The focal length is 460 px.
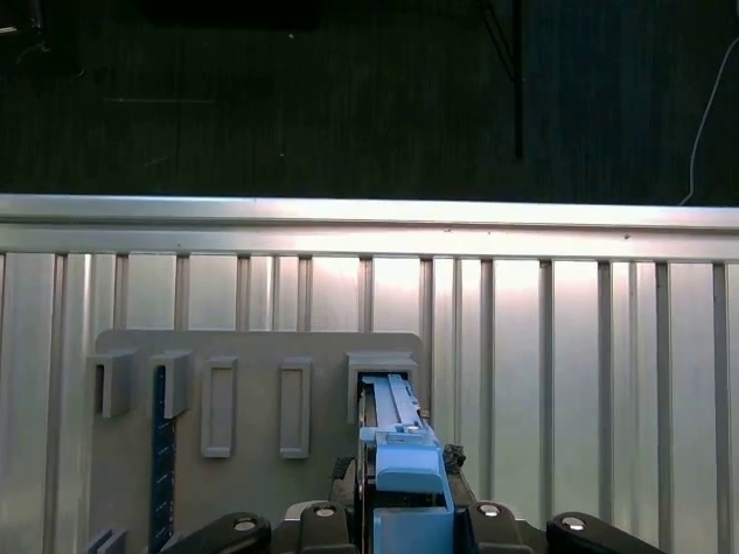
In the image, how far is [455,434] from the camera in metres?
0.299

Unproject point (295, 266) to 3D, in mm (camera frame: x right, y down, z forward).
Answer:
(-48, -7, 301)

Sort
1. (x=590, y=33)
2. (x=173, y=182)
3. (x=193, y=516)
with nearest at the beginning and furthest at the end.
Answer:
(x=193, y=516) < (x=173, y=182) < (x=590, y=33)

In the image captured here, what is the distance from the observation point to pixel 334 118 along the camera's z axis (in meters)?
1.130

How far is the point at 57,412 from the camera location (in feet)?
0.948

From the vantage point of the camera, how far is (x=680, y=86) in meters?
1.180

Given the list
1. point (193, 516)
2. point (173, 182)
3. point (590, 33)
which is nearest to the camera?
point (193, 516)

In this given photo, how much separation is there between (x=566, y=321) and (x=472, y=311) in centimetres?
6.4

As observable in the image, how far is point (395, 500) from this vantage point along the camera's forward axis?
12.5cm

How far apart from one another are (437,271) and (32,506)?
297 mm

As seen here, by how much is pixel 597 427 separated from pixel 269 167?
973 millimetres

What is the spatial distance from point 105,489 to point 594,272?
34.3cm

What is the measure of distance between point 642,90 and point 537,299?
1.151m

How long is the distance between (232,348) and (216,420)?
4.4 cm

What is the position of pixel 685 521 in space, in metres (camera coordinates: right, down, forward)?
(0.208, 0.162, 0.300)

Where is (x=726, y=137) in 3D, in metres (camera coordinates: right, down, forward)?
(0.911, -0.357, 1.177)

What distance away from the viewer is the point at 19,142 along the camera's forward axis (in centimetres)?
109.7

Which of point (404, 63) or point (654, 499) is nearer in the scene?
point (654, 499)

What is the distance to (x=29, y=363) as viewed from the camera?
290 mm

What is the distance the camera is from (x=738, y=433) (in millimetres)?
304

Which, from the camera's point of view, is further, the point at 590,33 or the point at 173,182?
the point at 590,33

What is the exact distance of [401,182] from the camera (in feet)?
3.678

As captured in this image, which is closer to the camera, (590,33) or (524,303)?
(524,303)
